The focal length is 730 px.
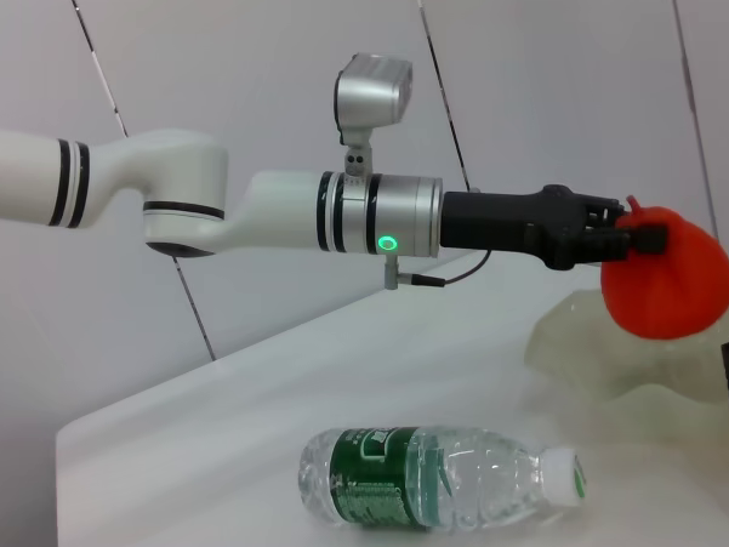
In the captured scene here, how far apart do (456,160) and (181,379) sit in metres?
0.459

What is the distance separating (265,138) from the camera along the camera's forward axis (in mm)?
907

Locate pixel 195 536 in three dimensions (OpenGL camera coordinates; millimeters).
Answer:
(-121, -189, -532)

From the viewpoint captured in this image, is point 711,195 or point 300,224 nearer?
point 300,224

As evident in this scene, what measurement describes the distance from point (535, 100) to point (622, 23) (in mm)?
164

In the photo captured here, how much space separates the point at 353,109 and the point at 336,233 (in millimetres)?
89

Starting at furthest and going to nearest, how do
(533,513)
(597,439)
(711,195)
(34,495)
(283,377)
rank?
1. (34,495)
2. (283,377)
3. (711,195)
4. (597,439)
5. (533,513)

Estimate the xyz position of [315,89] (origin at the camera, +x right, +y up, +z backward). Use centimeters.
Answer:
(-6.0, 22.9, -91.7)

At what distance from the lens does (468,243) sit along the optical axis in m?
0.505

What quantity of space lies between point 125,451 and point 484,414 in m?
0.362

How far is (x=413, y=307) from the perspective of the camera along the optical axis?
0.882 metres

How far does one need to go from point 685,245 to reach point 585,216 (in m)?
0.064

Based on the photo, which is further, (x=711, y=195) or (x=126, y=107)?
(x=126, y=107)

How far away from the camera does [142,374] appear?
90.3cm

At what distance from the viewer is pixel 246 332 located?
94.2 cm

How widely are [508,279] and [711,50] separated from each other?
0.360m

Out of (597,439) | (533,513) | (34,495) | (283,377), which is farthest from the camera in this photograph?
(34,495)

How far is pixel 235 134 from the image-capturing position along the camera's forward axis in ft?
2.934

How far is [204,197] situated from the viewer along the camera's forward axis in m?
0.526

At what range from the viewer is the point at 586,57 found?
711 mm

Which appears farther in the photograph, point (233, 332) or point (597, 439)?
point (233, 332)

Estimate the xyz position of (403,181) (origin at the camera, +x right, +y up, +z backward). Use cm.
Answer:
(2.7, 6.4, -50.8)

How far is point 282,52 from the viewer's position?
2.939ft
